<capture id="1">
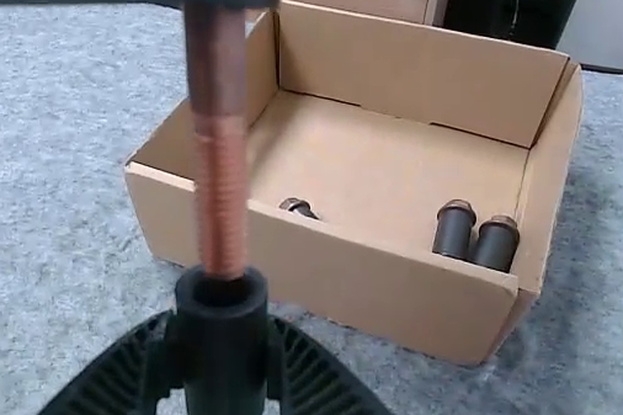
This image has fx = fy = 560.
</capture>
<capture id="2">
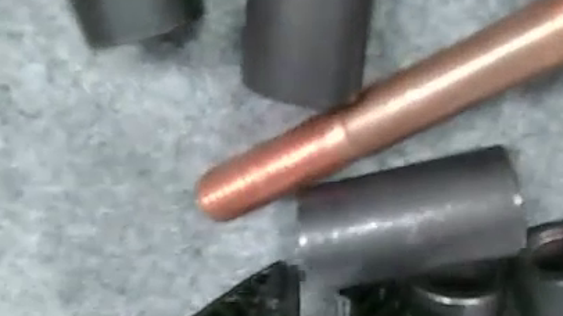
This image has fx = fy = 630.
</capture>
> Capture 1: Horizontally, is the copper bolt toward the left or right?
Left.
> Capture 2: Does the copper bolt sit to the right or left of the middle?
Right.
